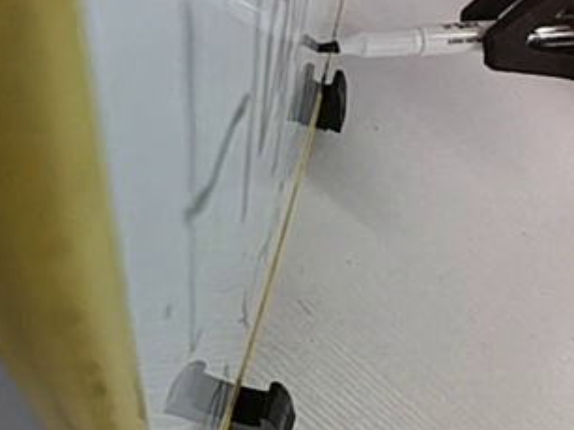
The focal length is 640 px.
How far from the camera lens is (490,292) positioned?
0.33 m

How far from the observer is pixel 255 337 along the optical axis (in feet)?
0.80

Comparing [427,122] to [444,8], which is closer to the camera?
[427,122]

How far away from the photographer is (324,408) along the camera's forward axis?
0.24 metres

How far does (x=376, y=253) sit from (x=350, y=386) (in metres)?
0.07

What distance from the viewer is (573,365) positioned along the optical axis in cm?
34.3

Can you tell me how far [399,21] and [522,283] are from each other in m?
0.18

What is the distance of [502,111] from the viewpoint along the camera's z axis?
424mm

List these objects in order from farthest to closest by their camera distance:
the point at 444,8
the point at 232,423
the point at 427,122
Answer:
the point at 444,8
the point at 427,122
the point at 232,423

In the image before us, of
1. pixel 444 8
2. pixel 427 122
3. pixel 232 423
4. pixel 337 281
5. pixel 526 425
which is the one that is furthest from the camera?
pixel 444 8

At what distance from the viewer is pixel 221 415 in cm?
21.5

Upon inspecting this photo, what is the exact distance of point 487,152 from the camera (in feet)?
1.28

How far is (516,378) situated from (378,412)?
0.320 feet

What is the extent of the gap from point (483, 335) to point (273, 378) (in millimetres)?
127

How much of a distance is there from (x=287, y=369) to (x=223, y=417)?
38 mm

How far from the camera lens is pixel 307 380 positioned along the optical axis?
247 millimetres

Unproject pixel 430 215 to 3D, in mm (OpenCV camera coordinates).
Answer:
(76, 1, 331)

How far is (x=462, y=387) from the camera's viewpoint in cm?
28.9

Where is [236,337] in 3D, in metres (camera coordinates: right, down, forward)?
(-0.018, 0.045, 0.234)

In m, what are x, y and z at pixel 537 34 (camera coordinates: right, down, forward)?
(0.091, -0.061, 0.209)

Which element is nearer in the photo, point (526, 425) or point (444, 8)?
point (526, 425)

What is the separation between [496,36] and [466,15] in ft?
0.05

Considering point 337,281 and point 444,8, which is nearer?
point 337,281
